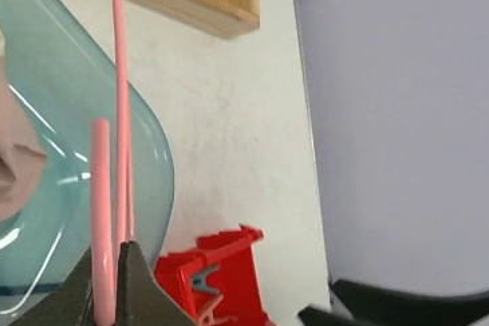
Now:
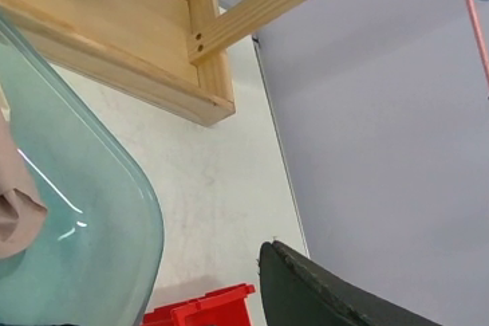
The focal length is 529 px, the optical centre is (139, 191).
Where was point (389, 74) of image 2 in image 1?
out of view
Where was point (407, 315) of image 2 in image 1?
on the gripper
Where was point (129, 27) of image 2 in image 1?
out of view
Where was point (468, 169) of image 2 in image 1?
out of view
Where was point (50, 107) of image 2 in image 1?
[51, 41]
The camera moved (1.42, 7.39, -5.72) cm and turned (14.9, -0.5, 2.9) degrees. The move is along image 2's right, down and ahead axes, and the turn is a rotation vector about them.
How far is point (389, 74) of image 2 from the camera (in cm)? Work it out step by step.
Match in image 1: out of view, so can't triangulate
Estimated depth ≈ 85.7 cm
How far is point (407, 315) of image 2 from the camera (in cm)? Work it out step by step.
Match in image 1: it moves with the camera, so can't triangulate
Estimated depth ≈ 9.3 cm
